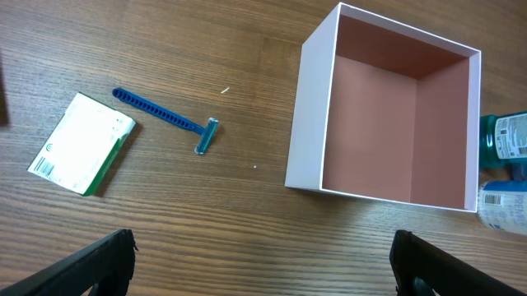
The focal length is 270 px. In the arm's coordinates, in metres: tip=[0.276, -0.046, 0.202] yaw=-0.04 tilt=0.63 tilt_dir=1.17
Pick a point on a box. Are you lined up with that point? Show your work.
Box: at (384, 134)
Spot straight below the gripper: (213, 201)
Gap right in the image ~ 0.233 m
Gap up in the image ~ 0.090 m
Image right, in the arm's axes = (cos(yaw), sin(yaw)) = (cos(-0.04), sin(-0.04)) = (0.999, -0.040)
Image up, in the arm's axes = (-sin(yaw), cos(yaw)) = (0.040, 0.999)
Move = gap right * image right + gap up * image up = 0.233 * (0.999, -0.040) + 0.090 * (0.040, 0.999) = (0.236, 0.081) m
Goal = tip + move = (0.276, -0.046) + (0.236, 0.081) = (0.512, 0.035) m
Length of the move = sqrt(0.236**2 + 0.081**2) = 0.250 m
Lined up (within 0.02 m)? 0.250 >= 0.02, so no
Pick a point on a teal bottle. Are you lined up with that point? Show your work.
Teal bottle: at (502, 128)
Spot straight below the gripper: (213, 201)
Gap right in the image ~ 0.385 m
Gap up in the image ~ 0.099 m
Image right, in the arm's axes = (cos(yaw), sin(yaw)) = (cos(-0.04), sin(-0.04)) = (0.999, -0.040)
Image up, in the arm's axes = (-sin(yaw), cos(yaw)) = (0.040, 0.999)
Move = gap right * image right + gap up * image up = 0.385 * (0.999, -0.040) + 0.099 * (0.040, 0.999) = (0.389, 0.084) m
Goal = tip + move = (0.276, -0.046) + (0.389, 0.084) = (0.665, 0.038) m
Length of the move = sqrt(0.389**2 + 0.084**2) = 0.398 m
Lined up (within 0.02 m)? 0.398 >= 0.02, so no
